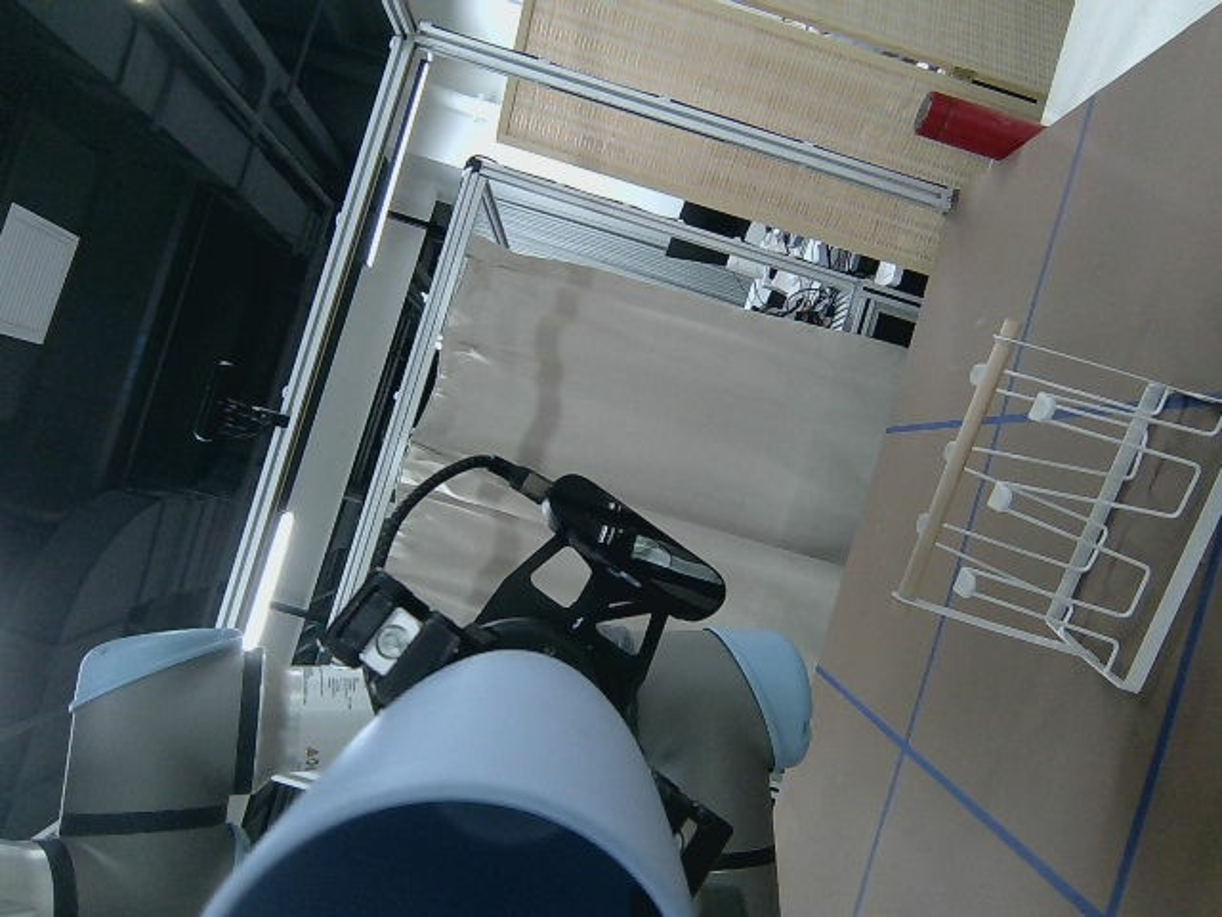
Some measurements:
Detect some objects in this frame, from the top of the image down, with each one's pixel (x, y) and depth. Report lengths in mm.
1. red can: [946, 119], 1258 mm
2. white wire dish rack: [1075, 507], 823 mm

